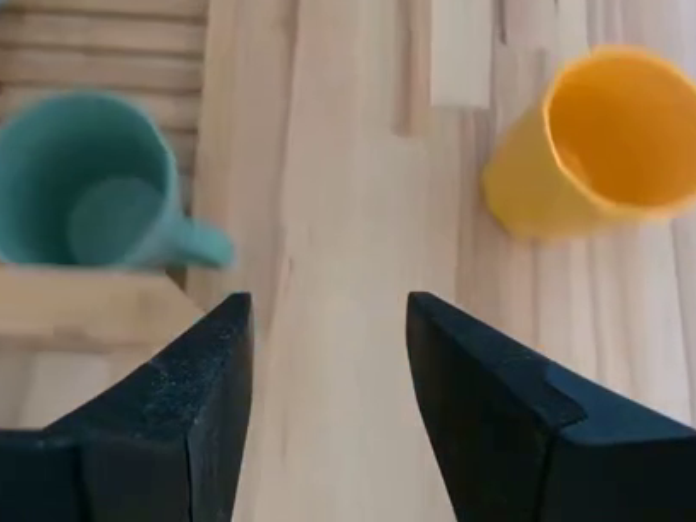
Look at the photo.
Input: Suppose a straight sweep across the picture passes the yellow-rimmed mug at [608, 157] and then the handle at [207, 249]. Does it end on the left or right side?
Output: Left
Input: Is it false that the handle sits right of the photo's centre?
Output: Yes
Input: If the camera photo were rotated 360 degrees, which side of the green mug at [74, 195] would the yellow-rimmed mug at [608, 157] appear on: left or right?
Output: Right
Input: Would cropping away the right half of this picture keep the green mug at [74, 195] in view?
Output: Yes
